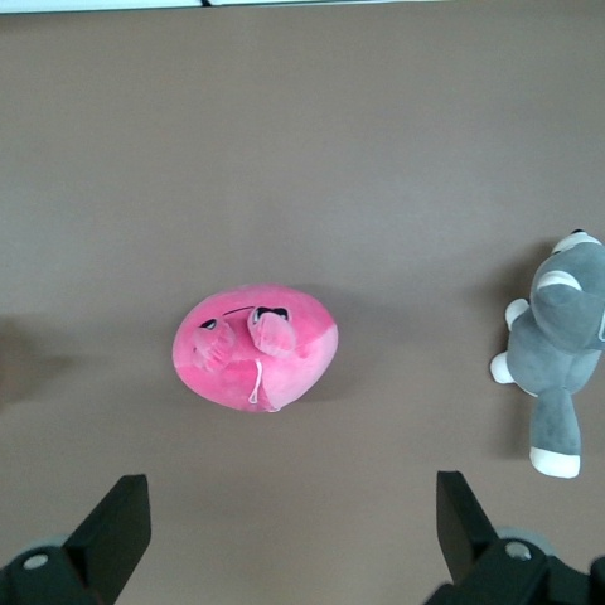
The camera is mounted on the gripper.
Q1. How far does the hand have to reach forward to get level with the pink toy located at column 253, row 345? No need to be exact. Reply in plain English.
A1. The fingertips would draw level with the pink toy located at column 253, row 345 after a forward move of 32 centimetres.

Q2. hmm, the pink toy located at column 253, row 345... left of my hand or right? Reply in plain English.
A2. Relative to my fingers, the pink toy located at column 253, row 345 is on my left.

